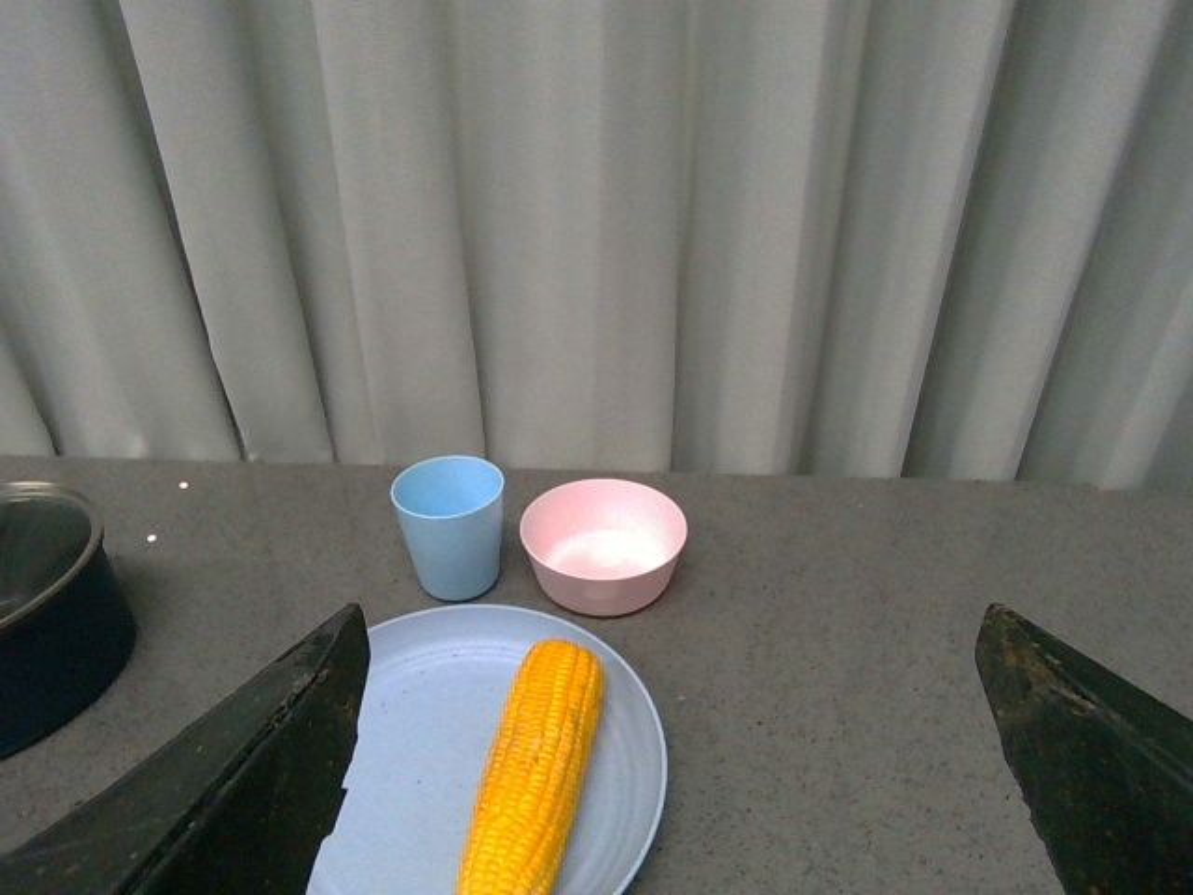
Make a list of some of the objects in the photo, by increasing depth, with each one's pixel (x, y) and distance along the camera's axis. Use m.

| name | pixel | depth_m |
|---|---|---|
| yellow corn cob | [524, 810] | 0.343 |
| black pot | [68, 629] | 0.432 |
| white plate | [438, 681] | 0.466 |
| blue cup | [450, 509] | 0.555 |
| pink bowl | [595, 547] | 0.585 |
| gray curtain | [826, 237] | 0.604 |

